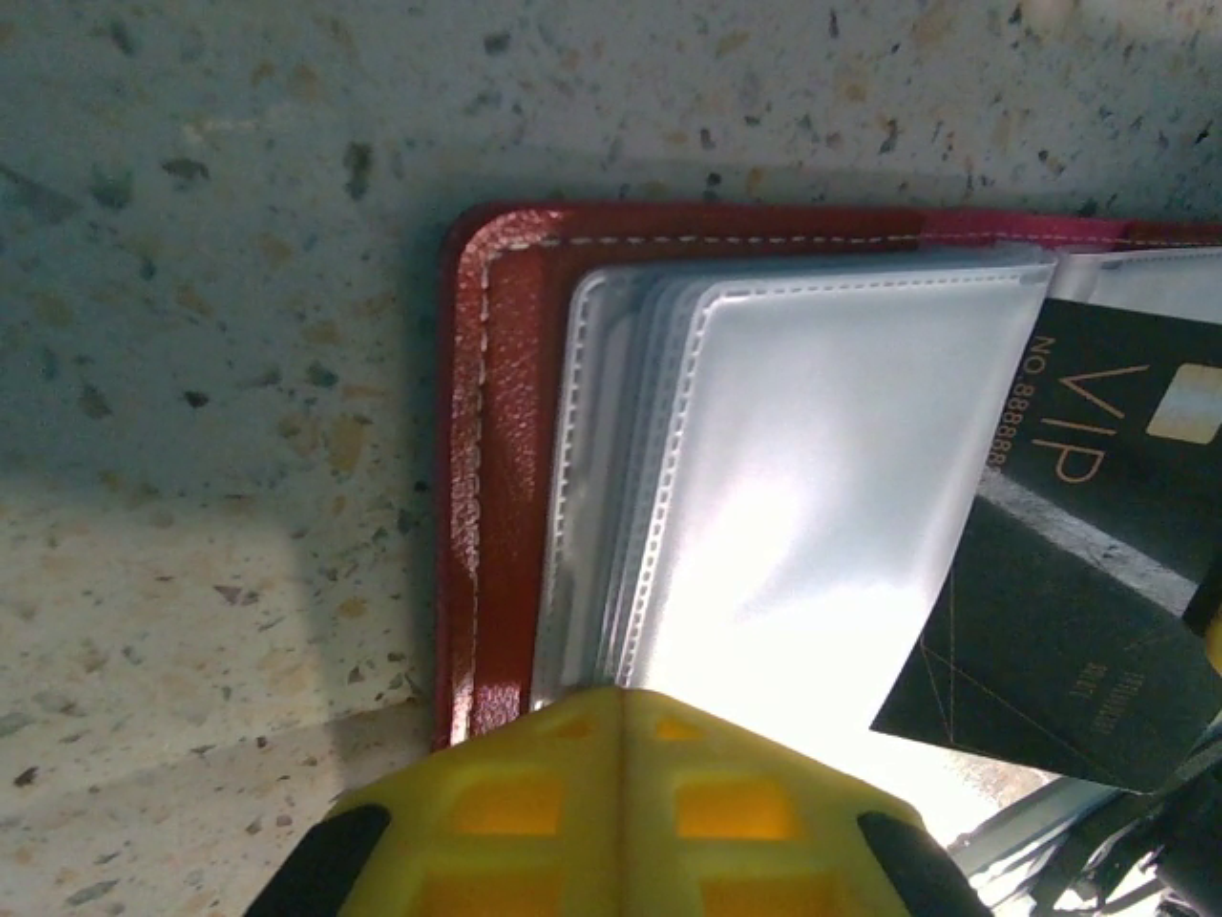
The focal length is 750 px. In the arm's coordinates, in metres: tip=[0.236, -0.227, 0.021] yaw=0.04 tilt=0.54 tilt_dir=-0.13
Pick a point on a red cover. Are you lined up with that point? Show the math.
Red cover: at (501, 383)
Spot straight below the gripper: (574, 665)
Error right in the picture ≈ -0.009 m
Error up in the picture ≈ 0.048 m
Picture right, in the arm's axes = (cos(yaw), sin(yaw)) = (cos(0.04), sin(0.04)) = (0.999, 0.040)
Picture up, in the arm's axes = (-sin(yaw), cos(yaw)) = (-0.040, 0.999)
Move = error right × picture right + error up × picture up = -0.009 × (0.999, 0.040) + 0.048 × (-0.040, 0.999) = (-0.011, 0.048) m
New position = tip + move = (0.236, -0.227) + (-0.011, 0.048) = (0.225, -0.179) m
Length of the move = √((-0.011)² + 0.048²) = 0.049 m
Lined up (within 0.02 m)? 0.049 ≥ 0.02, so no
